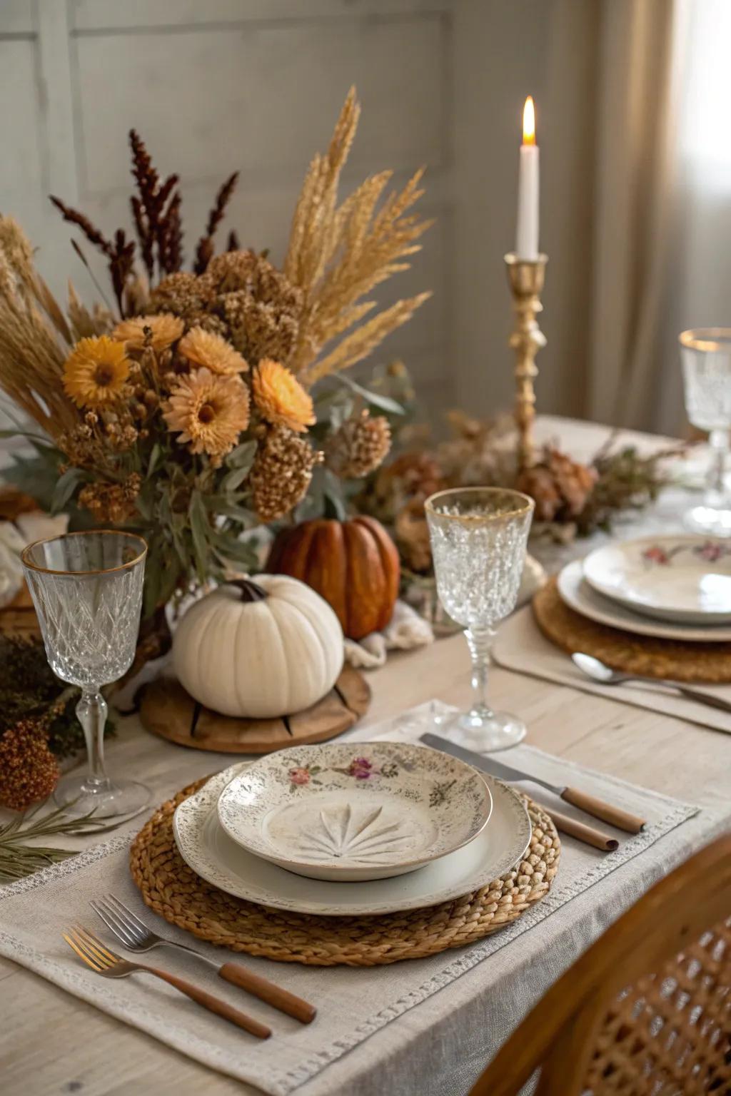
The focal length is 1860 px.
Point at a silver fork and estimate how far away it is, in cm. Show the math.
Pixel: (228, 971)
Endpoints: (90, 903), (313, 1015)
Apparent span = √((313 − 90)² + (1015 − 903)²) = 250 px
Actual span ≈ 17.7 cm
Distance = focal length × actual span ÷ apparent span = 1860 × 17.7 ÷ 250 = 131.7 cm
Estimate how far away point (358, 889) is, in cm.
135.1
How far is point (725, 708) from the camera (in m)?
1.680
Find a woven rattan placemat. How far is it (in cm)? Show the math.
Pixel: (335, 932)
Endpoints: (143, 899), (535, 902)
Apparent span = √((535 − 143)² + (902 − 899)²) = 392 px
Actual span ≈ 28.0 cm
Distance = focal length × actual span ÷ apparent span = 1860 × 28.0 ÷ 392 = 132.9 cm
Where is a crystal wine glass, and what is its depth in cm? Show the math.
Pixel: (91, 644)
Endpoints: (82, 533), (102, 815)
Apparent span = √((102 − 82)² + (815 − 533)²) = 283 px
Actual span ≈ 22.7 cm
Distance = focal length × actual span ÷ apparent span = 1860 × 22.7 ÷ 283 = 149.2 cm
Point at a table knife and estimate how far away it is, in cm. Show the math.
Pixel: (560, 791)
Endpoints: (422, 736), (643, 826)
Apparent span = √((643 − 422)² + (826 − 736)²) = 239 px
Actual span ≈ 19.1 cm
Distance = focal length × actual span ÷ apparent span = 1860 × 19.1 ÷ 239 = 148.6 cm
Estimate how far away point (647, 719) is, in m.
1.676
